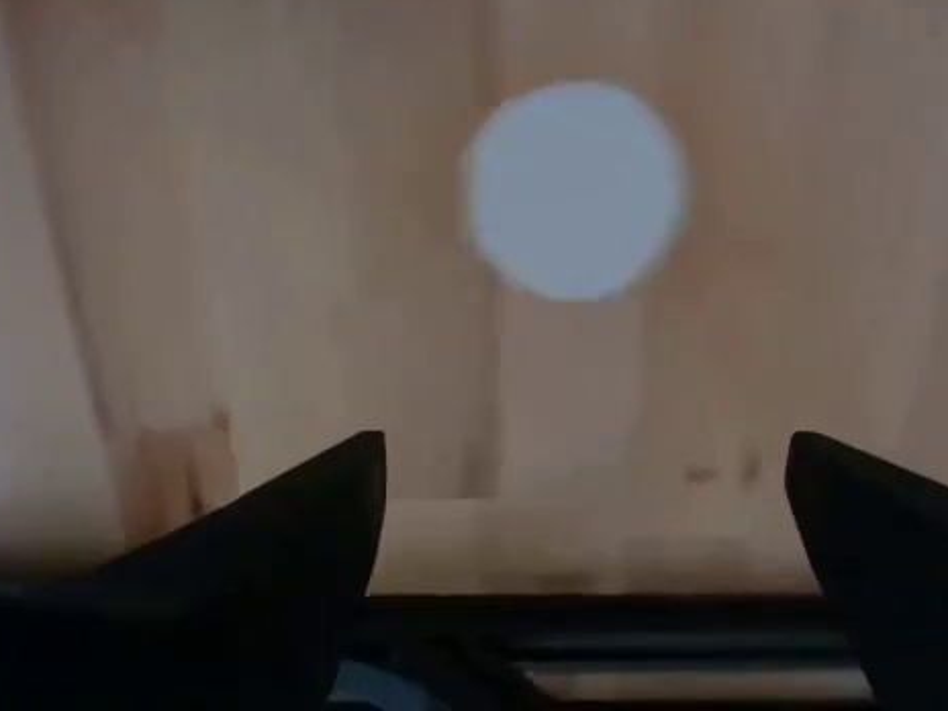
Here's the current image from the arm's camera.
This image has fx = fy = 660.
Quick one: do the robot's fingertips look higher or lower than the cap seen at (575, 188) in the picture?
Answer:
Lower
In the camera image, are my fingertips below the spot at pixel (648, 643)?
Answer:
No
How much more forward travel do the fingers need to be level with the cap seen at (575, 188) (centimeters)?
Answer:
~5.2 cm
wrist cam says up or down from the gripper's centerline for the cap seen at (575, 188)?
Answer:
Up
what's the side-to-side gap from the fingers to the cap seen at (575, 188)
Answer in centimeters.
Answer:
0.2 cm left
